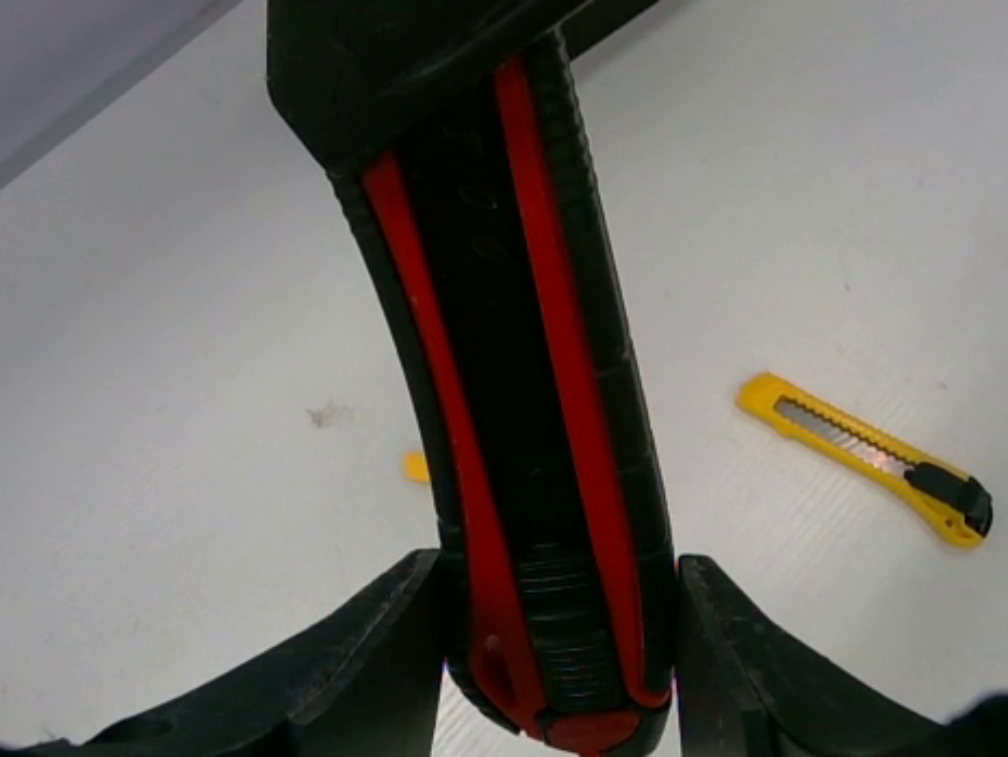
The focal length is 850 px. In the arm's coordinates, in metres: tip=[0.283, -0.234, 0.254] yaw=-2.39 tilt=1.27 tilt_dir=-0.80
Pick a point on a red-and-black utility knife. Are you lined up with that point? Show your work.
Red-and-black utility knife: at (462, 181)
Going straight down, the gripper lands at: (555, 574)
Offset right in the picture: about -0.005 m
Offset up in the picture: about 0.030 m
Picture right, in the arm's axes = (cos(yaw), sin(yaw)) = (cos(-2.39), sin(-2.39)) = (-0.731, -0.683)
Picture up, in the arm's axes = (-sin(yaw), cos(yaw)) = (0.683, -0.731)
Move = offset right * picture right + offset up * picture up = -0.005 * (-0.731, -0.683) + 0.030 * (0.683, -0.731) = (0.024, -0.019) m
Target = tip + move = (0.283, -0.234) + (0.024, -0.019) = (0.307, -0.253) m
Length of the move = sqrt(0.024^2 + (-0.019)^2) = 0.031 m
Lined up (within 0.02 m)? 0.031 >= 0.02, so no
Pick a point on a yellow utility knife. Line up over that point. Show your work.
Yellow utility knife: at (946, 495)
Going straight down, the gripper lands at: (555, 574)
Offset right in the picture: about 0.152 m
Offset up in the picture: about 0.094 m
Picture right, in the arm's axes = (cos(yaw), sin(yaw)) = (cos(-2.39), sin(-2.39)) = (-0.731, -0.683)
Picture up, in the arm's axes = (-sin(yaw), cos(yaw)) = (0.683, -0.731)
Move = offset right * picture right + offset up * picture up = 0.152 * (-0.731, -0.683) + 0.094 * (0.683, -0.731) = (-0.047, -0.173) m
Target = tip + move = (0.283, -0.234) + (-0.047, -0.173) = (0.236, -0.407) m
Length of the move = sqrt((-0.047)^2 + (-0.173)^2) = 0.179 m
Lined up before the move (within 0.02 m)? 0.179 >= 0.02, so no
